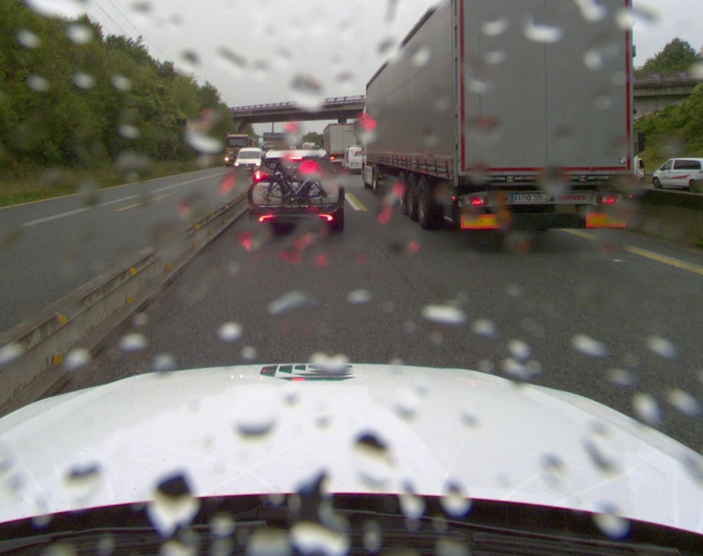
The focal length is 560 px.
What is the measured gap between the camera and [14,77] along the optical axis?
90.6 ft

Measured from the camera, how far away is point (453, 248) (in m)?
8.40

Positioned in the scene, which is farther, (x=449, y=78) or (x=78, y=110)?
(x=78, y=110)

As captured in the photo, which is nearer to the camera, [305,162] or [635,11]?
[635,11]

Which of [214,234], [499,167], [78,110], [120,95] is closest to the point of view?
[499,167]

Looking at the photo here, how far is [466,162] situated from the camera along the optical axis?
794cm

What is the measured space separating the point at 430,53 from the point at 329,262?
324 centimetres

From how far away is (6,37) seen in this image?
2763 centimetres

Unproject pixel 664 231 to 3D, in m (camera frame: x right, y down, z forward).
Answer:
(5.24, -0.86, 10.18)

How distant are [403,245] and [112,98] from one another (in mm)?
31323

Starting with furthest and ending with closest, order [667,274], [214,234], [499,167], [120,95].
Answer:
[120,95], [214,234], [499,167], [667,274]

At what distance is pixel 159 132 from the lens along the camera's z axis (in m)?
45.1

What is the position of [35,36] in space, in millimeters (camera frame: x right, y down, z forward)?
(-18695, -13682, 29526)

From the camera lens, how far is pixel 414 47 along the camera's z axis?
25.0 ft

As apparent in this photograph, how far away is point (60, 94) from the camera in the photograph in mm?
25630

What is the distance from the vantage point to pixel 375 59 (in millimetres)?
7599

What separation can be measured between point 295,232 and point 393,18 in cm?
381

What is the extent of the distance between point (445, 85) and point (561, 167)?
6.44 feet

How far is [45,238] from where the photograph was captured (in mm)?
9828

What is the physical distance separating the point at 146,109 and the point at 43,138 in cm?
2225

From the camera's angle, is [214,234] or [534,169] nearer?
[534,169]

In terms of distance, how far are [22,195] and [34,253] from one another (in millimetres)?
11419

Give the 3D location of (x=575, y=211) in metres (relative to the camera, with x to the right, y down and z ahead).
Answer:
(4.98, -1.57, 13.27)
